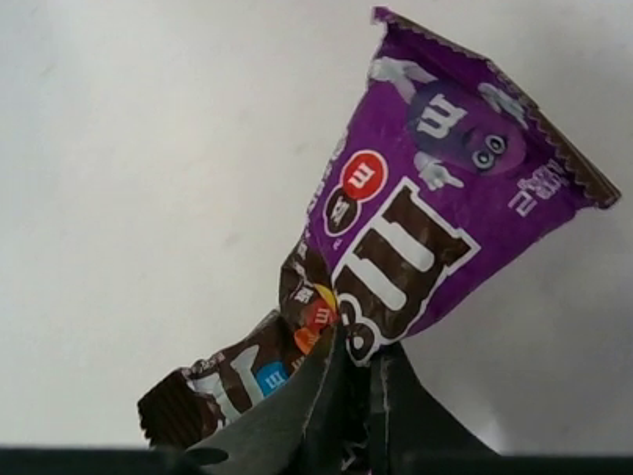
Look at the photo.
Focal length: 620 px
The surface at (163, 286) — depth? 10.6 inches, roughly.
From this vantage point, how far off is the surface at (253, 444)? 3.1 inches from the camera.
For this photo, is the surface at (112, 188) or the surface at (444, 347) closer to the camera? The surface at (444, 347), it seems.
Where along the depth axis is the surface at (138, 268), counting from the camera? I'd say 11.0 inches.
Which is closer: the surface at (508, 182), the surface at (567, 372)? It looks like the surface at (508, 182) is nearer.
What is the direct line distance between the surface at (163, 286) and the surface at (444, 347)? ~5.1 inches
